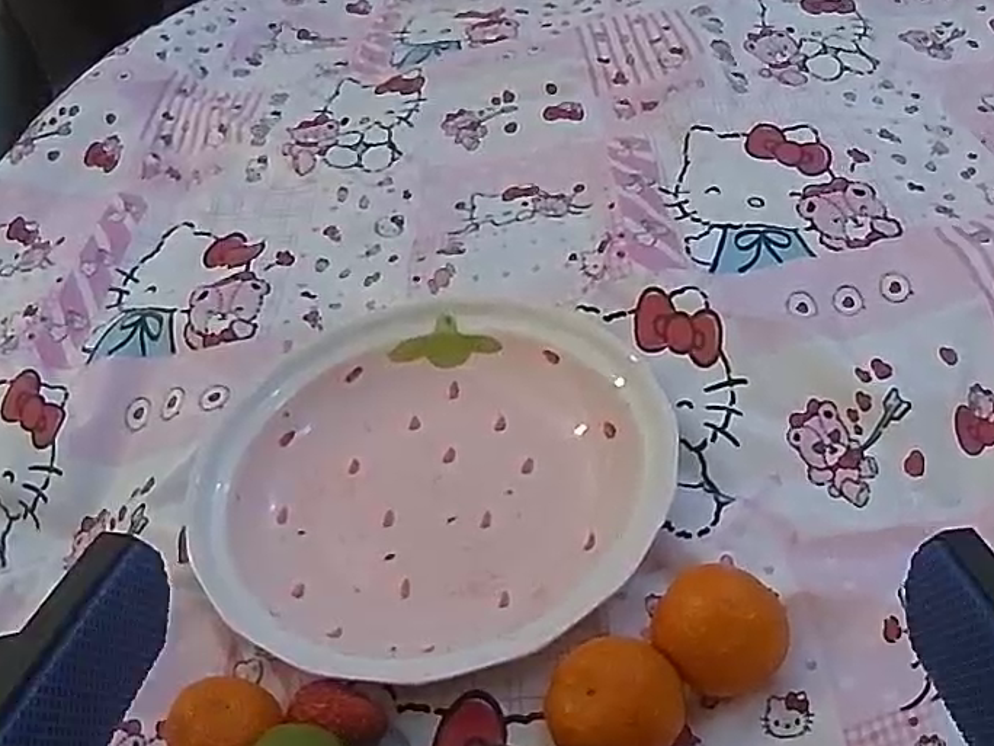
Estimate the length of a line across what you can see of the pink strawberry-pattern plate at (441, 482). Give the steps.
True span ≈ 19.6 cm
Edges: (195, 569), (670, 411)
Apparent span = √((670 - 195)² + (569 - 411)²) = 501 px
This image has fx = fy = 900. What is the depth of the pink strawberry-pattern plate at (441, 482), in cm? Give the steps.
Depth = focal length × true span / apparent span = 900 × 19.6 / 501 = 35.2 cm
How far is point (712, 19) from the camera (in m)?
0.631
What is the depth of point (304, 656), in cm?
27.9
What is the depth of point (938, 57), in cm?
55.0
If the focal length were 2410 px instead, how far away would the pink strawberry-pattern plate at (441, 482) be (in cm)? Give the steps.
Depth = focal length × true span / apparent span = 2410 × 19.6 / 501 = 94.3 cm
